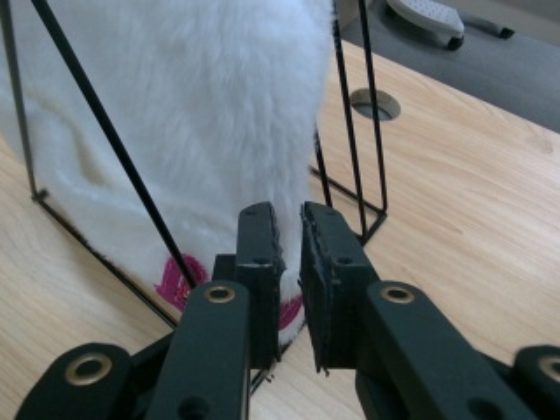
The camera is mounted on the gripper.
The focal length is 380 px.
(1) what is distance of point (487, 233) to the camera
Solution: 28.8 centimeters.
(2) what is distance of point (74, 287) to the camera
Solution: 21.5 centimeters.
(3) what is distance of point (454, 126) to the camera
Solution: 36.3 centimeters.
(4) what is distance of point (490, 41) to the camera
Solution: 175.7 centimeters.
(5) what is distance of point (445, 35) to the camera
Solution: 164.8 centimeters.
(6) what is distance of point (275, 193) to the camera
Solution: 10.3 centimeters.
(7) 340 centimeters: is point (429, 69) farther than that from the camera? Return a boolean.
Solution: False
